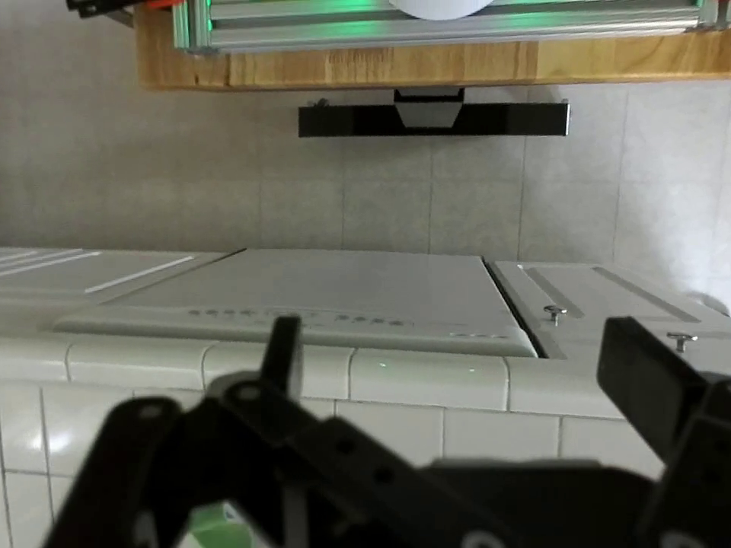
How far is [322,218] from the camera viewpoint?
1.507 metres

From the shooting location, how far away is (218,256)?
133.7 cm

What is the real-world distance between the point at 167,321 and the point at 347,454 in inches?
25.19

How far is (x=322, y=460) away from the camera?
3.45 inches

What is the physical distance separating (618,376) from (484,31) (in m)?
0.438

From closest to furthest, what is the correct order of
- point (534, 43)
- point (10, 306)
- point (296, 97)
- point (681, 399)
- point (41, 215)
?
point (681, 399) < point (534, 43) < point (10, 306) < point (296, 97) < point (41, 215)

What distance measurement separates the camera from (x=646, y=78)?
536 mm

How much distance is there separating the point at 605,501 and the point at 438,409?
1.595 feet

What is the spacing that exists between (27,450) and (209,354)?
10.00 inches

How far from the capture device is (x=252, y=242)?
1541mm

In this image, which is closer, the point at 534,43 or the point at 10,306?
the point at 534,43

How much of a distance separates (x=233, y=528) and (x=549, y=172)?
116.1cm

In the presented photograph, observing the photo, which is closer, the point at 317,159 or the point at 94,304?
the point at 94,304

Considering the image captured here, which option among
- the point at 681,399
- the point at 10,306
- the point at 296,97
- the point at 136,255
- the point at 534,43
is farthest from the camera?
the point at 296,97

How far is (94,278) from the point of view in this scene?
105.4 cm

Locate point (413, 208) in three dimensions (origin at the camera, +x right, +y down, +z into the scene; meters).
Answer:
(0.124, -0.172, 1.475)

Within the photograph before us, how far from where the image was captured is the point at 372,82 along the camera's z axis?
56.1cm

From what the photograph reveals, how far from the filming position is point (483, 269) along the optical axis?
3.940 ft

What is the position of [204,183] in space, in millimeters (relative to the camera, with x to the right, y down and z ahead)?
(-447, -252, 1534)

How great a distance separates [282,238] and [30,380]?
0.952 meters

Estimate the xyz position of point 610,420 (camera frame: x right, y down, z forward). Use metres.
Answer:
(0.234, 0.141, 0.543)

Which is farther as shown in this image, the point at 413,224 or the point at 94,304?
the point at 413,224

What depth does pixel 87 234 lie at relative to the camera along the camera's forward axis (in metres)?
1.606
